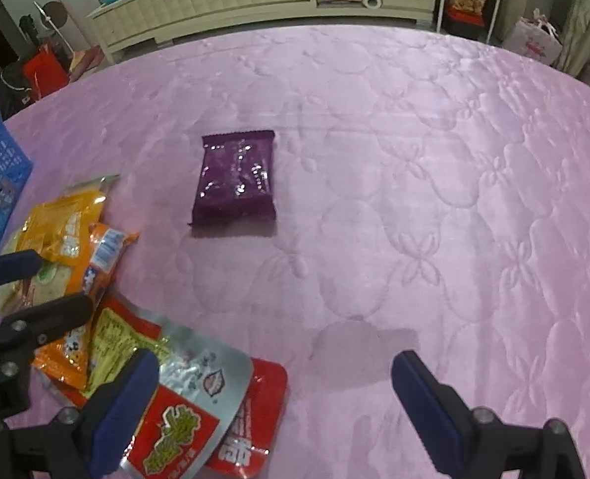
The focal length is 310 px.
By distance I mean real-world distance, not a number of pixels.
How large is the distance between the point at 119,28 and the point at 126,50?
22.0 centimetres

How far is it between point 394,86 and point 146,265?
242 millimetres

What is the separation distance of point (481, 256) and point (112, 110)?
14.18 inches

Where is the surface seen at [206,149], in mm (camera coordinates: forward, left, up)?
(207, 63, 66)

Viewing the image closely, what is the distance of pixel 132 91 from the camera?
27.9cm

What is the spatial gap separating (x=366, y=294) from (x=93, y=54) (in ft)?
7.299

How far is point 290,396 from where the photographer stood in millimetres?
132

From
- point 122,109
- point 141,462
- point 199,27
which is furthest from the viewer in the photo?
point 199,27

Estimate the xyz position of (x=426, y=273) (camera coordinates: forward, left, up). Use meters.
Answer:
(0.155, -0.072, -0.017)

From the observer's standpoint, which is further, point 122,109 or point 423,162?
point 122,109

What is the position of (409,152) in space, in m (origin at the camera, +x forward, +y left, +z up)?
(0.195, -0.080, 0.061)

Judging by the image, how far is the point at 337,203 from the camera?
0.590ft

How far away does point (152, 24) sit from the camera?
3.665 feet

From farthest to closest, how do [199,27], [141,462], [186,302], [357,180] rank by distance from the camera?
1. [199,27]
2. [357,180]
3. [186,302]
4. [141,462]

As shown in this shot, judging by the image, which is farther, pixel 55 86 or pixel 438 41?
pixel 55 86

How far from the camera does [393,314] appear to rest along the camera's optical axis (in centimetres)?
14.6

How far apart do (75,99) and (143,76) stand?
122 mm

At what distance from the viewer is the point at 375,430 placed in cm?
12.0

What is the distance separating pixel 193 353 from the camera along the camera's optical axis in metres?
0.137

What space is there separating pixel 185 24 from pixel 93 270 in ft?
5.023

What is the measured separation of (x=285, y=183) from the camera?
190 mm

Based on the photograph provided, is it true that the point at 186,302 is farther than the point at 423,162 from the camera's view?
No

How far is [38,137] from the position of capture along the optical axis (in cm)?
28.1
